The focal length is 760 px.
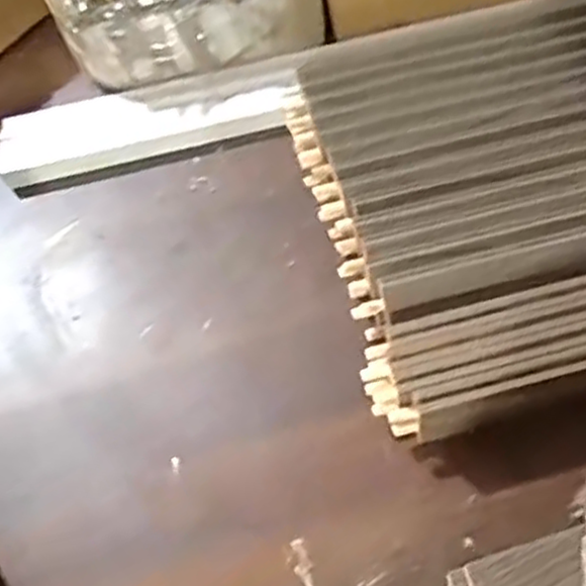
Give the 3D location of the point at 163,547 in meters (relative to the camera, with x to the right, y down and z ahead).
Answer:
(-0.081, 0.160, 0.494)

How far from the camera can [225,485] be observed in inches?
20.23

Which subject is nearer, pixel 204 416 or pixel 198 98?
pixel 204 416

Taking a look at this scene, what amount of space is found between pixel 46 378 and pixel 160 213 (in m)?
0.159

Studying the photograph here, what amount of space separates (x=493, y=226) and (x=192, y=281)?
23.4 centimetres

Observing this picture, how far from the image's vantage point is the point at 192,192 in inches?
25.18

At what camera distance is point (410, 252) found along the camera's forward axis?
53.3 centimetres

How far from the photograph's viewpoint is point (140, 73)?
0.670 metres

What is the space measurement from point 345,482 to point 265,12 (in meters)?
0.390

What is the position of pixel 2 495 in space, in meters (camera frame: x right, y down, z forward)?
(-0.189, 0.133, 0.522)

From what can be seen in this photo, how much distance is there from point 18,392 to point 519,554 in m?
0.358

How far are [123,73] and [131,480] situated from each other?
352 millimetres

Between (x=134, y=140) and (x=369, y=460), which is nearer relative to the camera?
(x=369, y=460)

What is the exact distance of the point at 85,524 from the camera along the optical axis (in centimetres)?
50.6

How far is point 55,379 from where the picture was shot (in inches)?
22.06

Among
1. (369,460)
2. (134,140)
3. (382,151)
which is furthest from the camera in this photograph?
(134,140)

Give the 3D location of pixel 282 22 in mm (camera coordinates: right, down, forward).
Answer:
(-8, -231, 648)

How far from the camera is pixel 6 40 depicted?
739 millimetres

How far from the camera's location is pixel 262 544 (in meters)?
0.489

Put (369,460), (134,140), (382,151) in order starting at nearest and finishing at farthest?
(369,460), (382,151), (134,140)

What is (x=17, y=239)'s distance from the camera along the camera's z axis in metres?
0.619

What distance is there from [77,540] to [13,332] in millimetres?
165

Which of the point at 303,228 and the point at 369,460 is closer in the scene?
the point at 369,460
